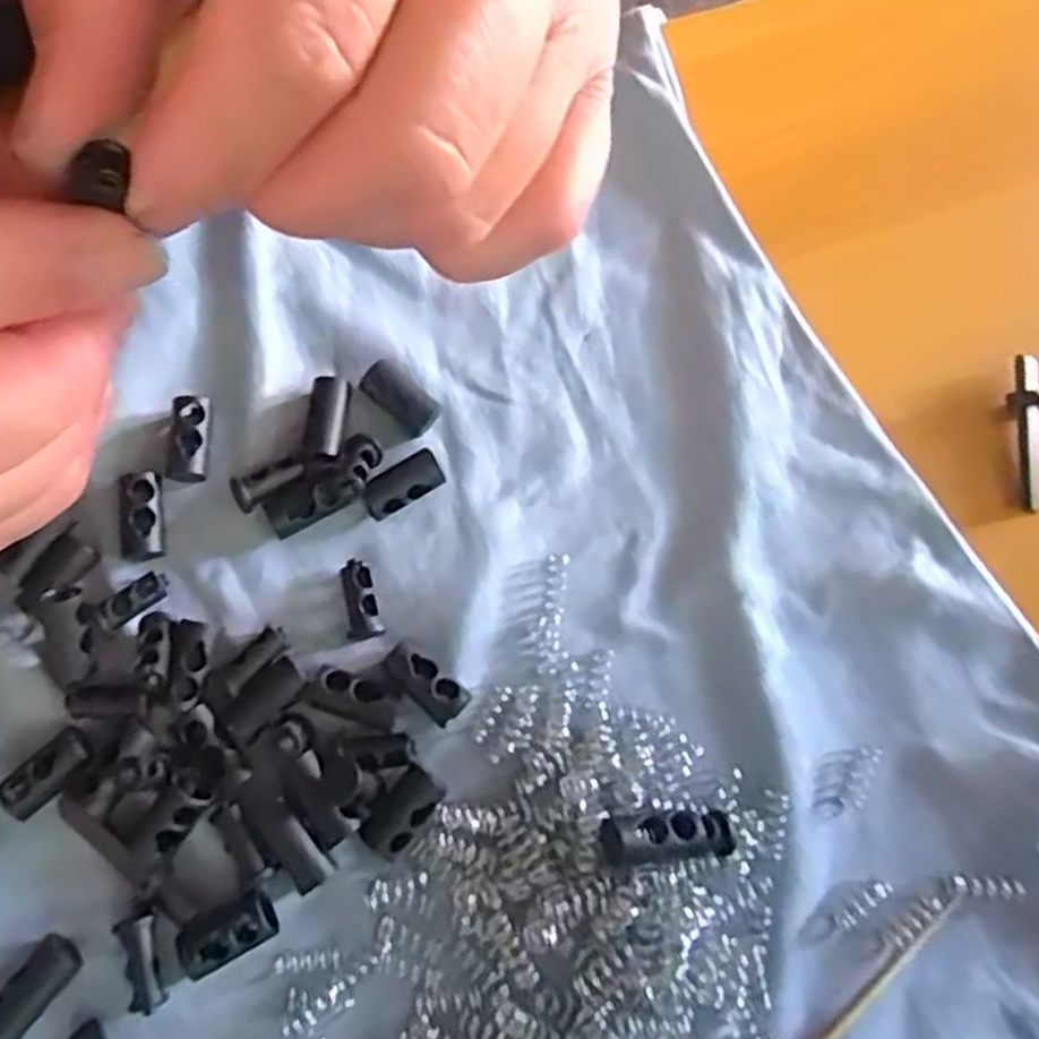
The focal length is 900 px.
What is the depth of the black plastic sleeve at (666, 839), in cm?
17.0
